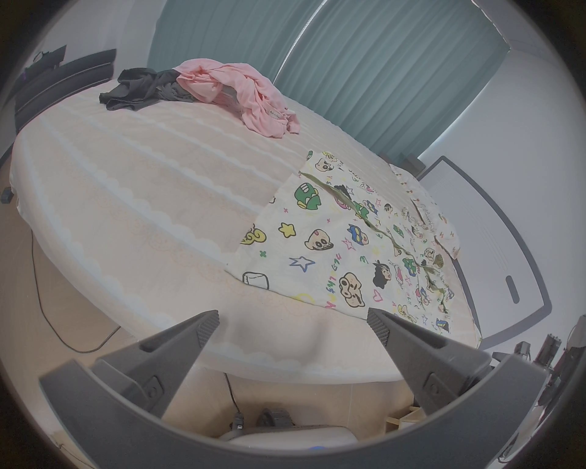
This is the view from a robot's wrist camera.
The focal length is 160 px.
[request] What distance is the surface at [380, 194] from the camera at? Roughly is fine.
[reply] 52 cm
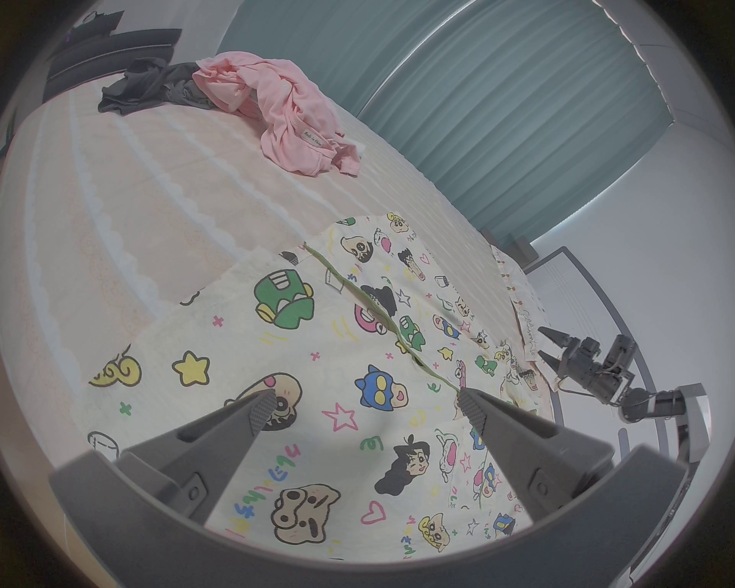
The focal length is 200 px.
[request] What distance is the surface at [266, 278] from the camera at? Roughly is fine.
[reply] 15 cm
